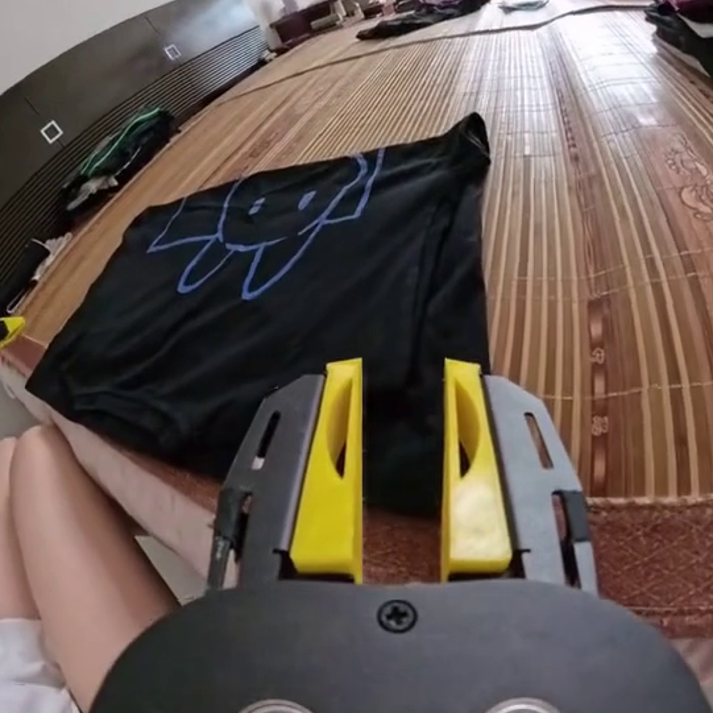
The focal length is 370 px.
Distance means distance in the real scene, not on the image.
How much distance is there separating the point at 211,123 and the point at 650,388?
1.590m

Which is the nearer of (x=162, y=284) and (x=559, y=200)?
(x=559, y=200)

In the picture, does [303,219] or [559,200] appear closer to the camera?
[559,200]

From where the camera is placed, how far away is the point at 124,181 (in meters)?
1.203

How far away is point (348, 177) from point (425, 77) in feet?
1.545

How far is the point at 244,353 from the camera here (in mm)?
413

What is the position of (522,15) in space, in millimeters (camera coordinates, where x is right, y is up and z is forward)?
(565, 1228, 885)

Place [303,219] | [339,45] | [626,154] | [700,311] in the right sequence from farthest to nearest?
[339,45], [303,219], [626,154], [700,311]

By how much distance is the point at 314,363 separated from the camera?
0.365m

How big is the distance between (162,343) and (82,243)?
87.4 cm

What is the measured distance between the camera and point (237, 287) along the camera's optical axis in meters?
0.487

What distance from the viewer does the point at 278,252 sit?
498 millimetres

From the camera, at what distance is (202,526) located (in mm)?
342

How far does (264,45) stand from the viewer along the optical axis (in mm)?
2186

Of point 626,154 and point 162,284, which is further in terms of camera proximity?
point 162,284

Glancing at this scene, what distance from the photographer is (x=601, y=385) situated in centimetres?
23.9

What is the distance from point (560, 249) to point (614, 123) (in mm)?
267

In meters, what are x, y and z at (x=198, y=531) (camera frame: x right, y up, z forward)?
(-0.166, -0.181, 0.348)

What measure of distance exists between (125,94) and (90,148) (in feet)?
1.281

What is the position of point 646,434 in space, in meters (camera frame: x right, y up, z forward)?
(0.191, -0.057, 0.197)

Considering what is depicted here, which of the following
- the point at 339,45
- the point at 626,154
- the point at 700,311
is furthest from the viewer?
the point at 339,45

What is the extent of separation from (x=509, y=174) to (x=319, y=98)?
761mm

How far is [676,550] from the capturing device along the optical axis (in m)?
0.148
